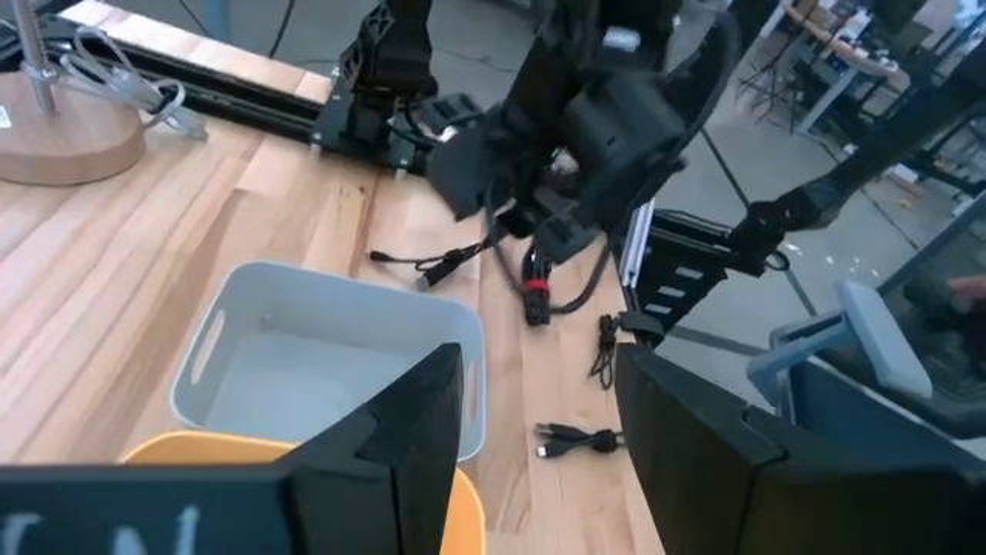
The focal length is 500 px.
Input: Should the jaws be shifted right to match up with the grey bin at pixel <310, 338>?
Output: no
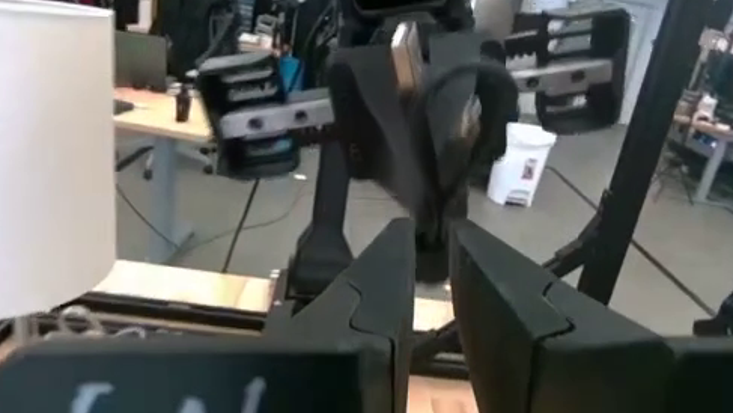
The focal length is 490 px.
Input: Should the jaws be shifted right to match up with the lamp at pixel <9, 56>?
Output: no
